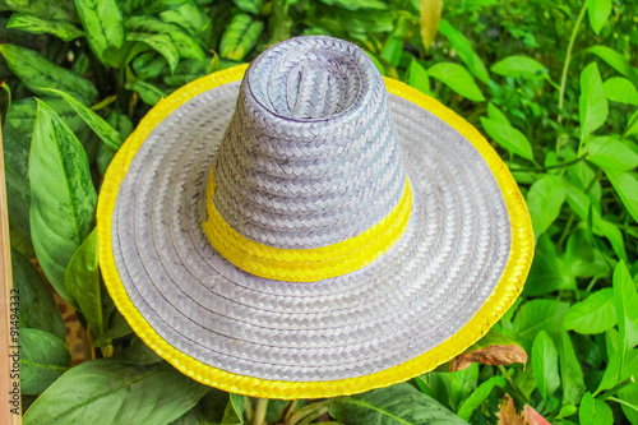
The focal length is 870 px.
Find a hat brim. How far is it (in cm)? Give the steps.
Position in the image: (319, 387)
Opposite edges: (101, 249), (526, 276)
Size in pixels = sqrt((526 - 101)^2 + (276 - 249)^2) = 426 px
Real size: about 37.5 cm
Distance from the camera = focal length * real size / size in pixels = 870 * 37.5 / 426 = 76.6 cm
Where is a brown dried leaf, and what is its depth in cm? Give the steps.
Position in the image: (489, 356)
Opposite edges: (451, 363), (526, 352)
Size in pixels = sqrt((526 - 451)^2 + (363 - 352)^2) = 76 px
Real size: about 7.2 cm
Distance from the camera = focal length * real size / size in pixels = 870 * 7.2 / 76 = 82.4 cm
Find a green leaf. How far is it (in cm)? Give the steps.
Position in the image: (58, 195)
Opposite edges: (45, 104), (68, 300)
Size in pixels = sqrt((68 - 45)^2 + (300 - 104)^2) = 197 px
Real size: about 18.7 cm
Distance from the camera = focal length * real size / size in pixels = 870 * 18.7 / 197 = 82.6 cm
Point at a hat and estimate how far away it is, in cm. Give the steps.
Position in the image: (308, 227)
Opposite edges: (101, 220), (530, 239)
Size in pixels = sqrt((530 - 101)^2 + (239 - 220)^2) = 429 px
Real size: about 37.2 cm
Distance from the camera = focal length * real size / size in pixels = 870 * 37.2 / 429 = 75.4 cm
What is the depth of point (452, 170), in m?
0.851
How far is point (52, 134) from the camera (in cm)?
80.0
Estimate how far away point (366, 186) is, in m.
0.719
